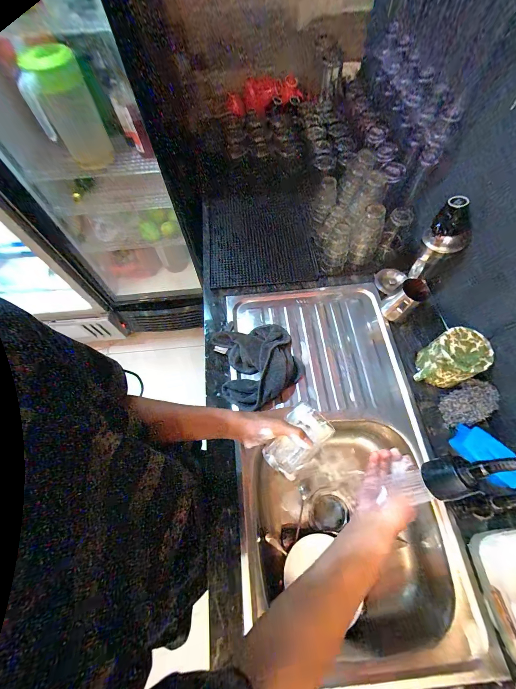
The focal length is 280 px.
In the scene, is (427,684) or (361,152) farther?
(361,152)

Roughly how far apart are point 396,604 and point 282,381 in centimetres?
45.6

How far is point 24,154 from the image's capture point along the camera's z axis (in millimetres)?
786

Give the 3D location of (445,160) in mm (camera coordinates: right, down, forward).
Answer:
(420, -411, 615)

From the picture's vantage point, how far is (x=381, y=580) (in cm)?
51.7

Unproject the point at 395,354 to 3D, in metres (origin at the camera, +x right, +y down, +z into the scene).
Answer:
(0.342, 0.025, 0.684)

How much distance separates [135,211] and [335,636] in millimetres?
1236

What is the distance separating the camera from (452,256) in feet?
2.012

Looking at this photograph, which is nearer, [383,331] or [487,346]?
[487,346]

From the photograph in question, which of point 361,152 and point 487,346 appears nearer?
point 487,346

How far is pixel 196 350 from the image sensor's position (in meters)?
1.665

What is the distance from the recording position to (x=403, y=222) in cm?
68.2

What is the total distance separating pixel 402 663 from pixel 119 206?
136.9 centimetres

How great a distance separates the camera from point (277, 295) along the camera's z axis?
727 mm

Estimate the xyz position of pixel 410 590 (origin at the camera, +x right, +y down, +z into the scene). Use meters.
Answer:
(0.283, 0.456, 0.511)

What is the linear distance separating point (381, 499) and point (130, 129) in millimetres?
1102

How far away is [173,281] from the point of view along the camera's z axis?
1.383 meters

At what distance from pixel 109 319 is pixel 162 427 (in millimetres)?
1201

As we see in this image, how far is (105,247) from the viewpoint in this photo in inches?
44.77

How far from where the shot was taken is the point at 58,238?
103.1 cm

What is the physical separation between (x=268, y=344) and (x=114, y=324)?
1163 mm

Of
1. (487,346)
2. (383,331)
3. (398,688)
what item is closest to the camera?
(398,688)

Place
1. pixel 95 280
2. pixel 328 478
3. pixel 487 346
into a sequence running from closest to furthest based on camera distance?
pixel 487 346, pixel 328 478, pixel 95 280
